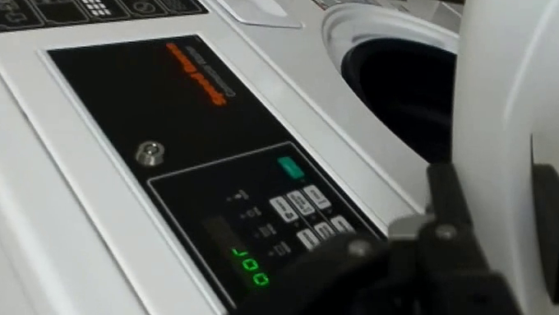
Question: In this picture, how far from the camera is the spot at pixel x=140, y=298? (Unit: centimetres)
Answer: Roughly 36.4 cm.

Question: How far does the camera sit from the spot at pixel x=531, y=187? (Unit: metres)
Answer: Close to 0.153 m.

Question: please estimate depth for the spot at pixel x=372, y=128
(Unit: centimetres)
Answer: Close to 55.5 cm.

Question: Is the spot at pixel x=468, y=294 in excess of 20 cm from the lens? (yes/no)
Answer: No.

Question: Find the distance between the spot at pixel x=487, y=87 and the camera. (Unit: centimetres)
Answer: Roughly 16.0 cm from the viewpoint.

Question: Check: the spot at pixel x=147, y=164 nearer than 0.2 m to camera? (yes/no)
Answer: No.

